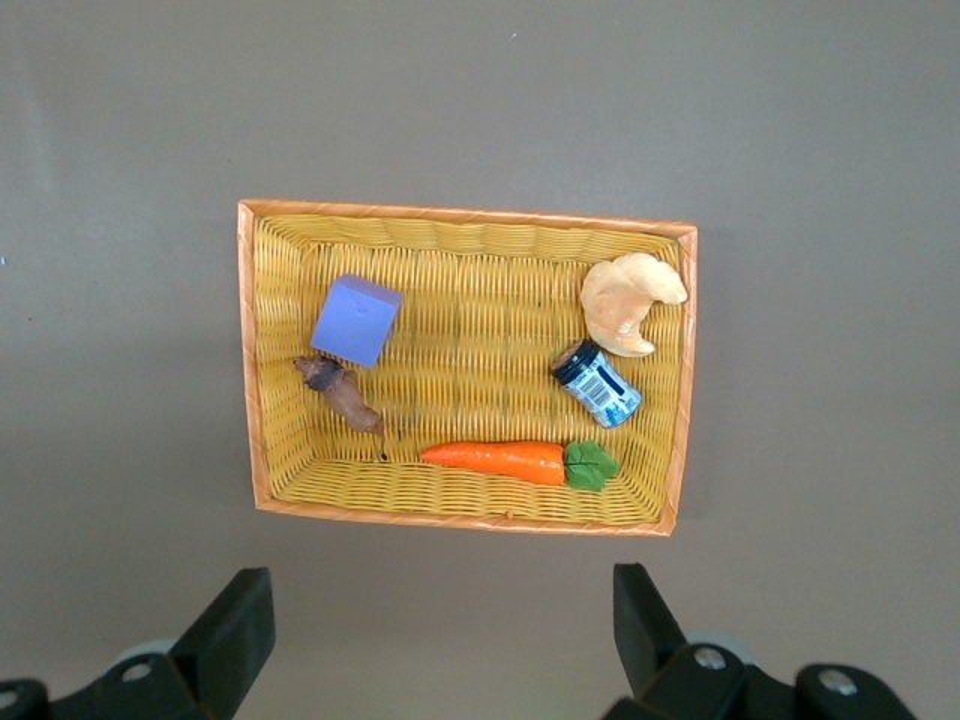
30 centimetres of clearance, enough for the basket at pixel (488, 281)? (yes/no) Answer: No.
What's the range from the camera to the basket at pixel (488, 281)? I need it in centimetres. Number only. Answer: 55.6
